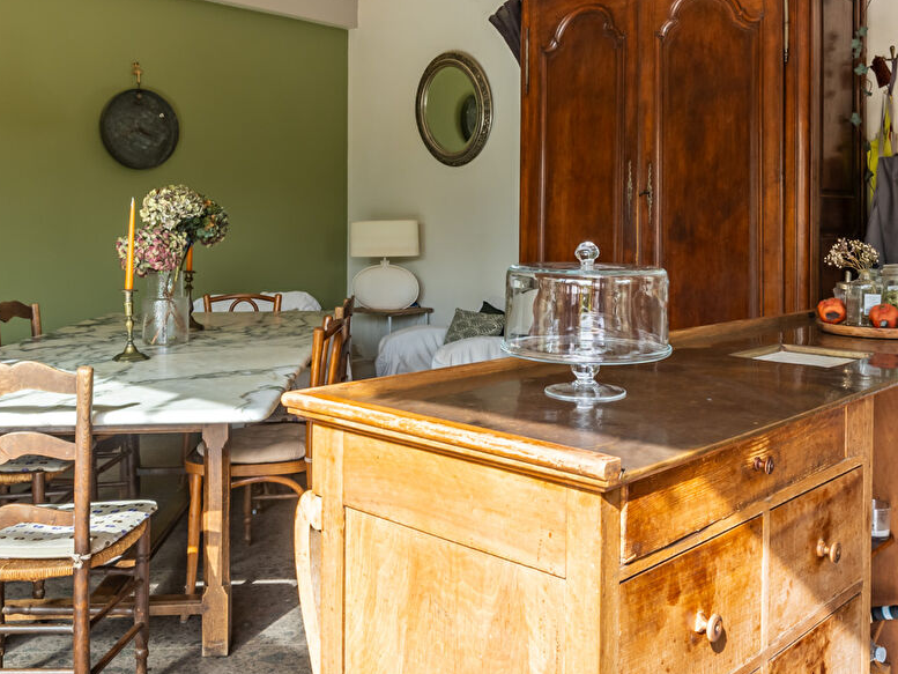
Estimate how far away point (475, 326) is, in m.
4.949
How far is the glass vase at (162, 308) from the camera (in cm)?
320.5
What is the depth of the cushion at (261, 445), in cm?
279.5
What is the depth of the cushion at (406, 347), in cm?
499.6
